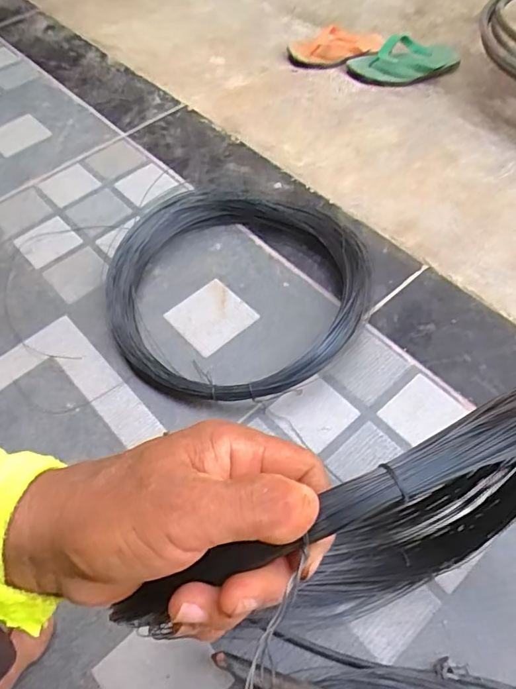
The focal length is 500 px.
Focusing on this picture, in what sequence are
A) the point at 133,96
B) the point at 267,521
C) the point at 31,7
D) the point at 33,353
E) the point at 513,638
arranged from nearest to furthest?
the point at 267,521 < the point at 513,638 < the point at 33,353 < the point at 133,96 < the point at 31,7

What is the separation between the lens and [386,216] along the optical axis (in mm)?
646

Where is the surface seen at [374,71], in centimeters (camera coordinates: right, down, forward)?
(20.3, -47.2, 87.1)

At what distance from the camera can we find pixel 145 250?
61.1cm

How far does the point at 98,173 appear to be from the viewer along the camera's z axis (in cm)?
72.0

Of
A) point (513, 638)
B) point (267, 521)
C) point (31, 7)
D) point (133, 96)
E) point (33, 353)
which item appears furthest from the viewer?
point (31, 7)

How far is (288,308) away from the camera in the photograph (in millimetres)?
585

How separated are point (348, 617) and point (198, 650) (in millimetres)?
125

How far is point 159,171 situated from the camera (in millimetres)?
717

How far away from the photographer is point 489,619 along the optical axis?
408mm

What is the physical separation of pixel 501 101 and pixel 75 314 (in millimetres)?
778

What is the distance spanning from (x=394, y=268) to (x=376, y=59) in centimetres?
49.1

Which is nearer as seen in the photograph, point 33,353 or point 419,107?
point 33,353

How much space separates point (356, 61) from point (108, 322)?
66.7 centimetres

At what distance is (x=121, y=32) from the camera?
0.90 metres

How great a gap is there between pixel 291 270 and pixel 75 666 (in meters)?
0.45

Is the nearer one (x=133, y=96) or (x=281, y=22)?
(x=133, y=96)

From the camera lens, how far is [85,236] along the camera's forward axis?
66.1 centimetres

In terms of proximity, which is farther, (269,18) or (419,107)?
(269,18)

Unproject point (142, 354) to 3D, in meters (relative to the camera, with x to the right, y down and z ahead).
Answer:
(-0.125, 0.011, 0.545)

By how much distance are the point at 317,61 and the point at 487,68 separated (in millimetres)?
297

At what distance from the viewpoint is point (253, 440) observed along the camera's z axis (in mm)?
214

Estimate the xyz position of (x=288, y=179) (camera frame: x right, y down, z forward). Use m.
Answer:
(0.042, -0.228, 0.694)
